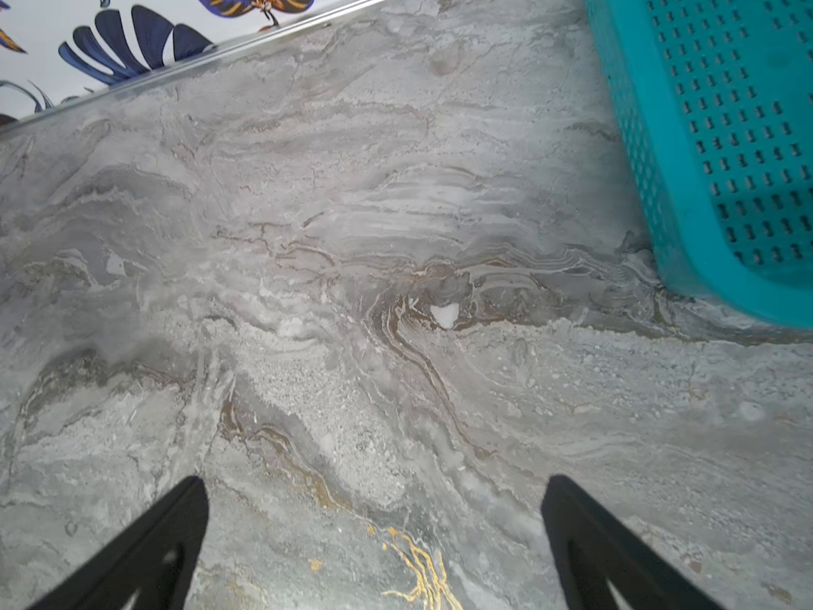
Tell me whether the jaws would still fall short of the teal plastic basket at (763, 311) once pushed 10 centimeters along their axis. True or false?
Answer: False
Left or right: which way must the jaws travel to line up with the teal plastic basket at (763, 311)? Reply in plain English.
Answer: That's right.
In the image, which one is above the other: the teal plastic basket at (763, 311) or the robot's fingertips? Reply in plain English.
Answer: In the image, the teal plastic basket at (763, 311) is above the robot's fingertips.
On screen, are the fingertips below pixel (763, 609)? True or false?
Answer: False.
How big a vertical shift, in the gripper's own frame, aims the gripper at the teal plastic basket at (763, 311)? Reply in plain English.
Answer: Target offset 2.9 centimeters up.
